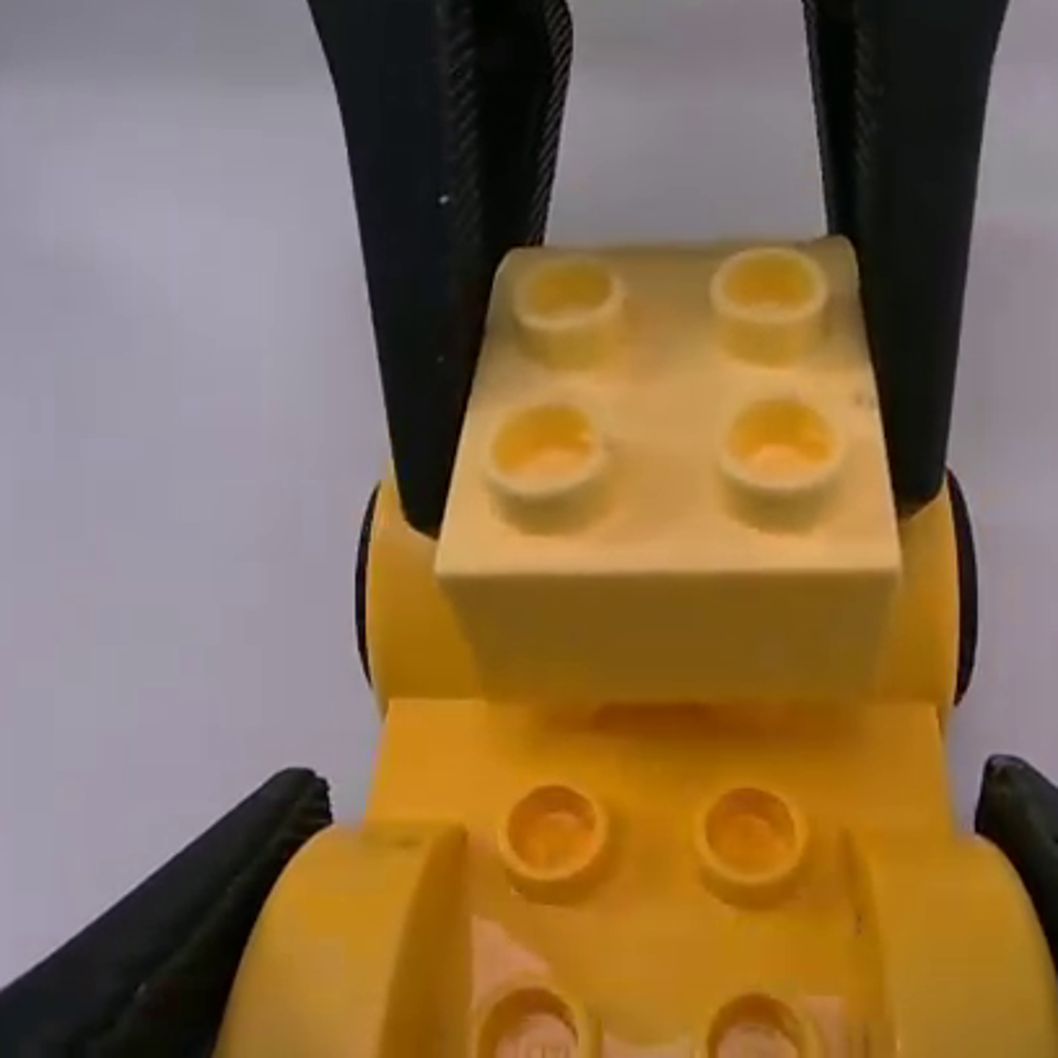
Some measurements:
Does the yellow block located at x=667, y=530 measure less than 6.1 centimeters from side to side?
A) Yes
B) No
-> A
